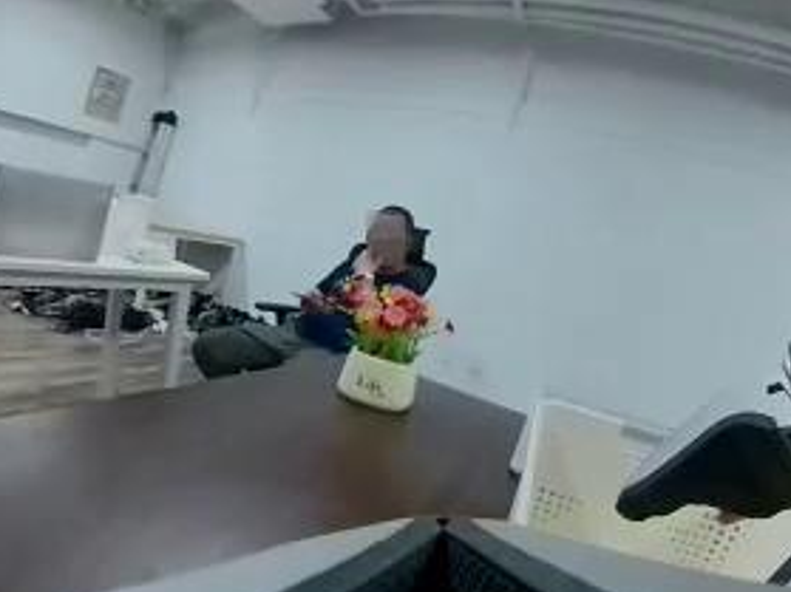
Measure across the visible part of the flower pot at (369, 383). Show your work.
Physical size ≈ 11.5 cm
Edges: (341, 370), (411, 392)
Size in pixels = √((411 − 341)² + (392 − 370)²) = 73 px
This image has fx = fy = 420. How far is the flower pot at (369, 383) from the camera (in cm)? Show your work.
Distance from the camera = focal length × physical size / size in pixels = 420 × 11.5 / 73 = 66.2 cm
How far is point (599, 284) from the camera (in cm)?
264.5
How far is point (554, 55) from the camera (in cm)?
275.8
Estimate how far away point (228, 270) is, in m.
3.783
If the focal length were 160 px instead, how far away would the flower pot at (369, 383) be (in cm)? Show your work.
Distance from the camera = focal length × physical size / size in pixels = 160 × 11.5 / 73 = 25.2 cm
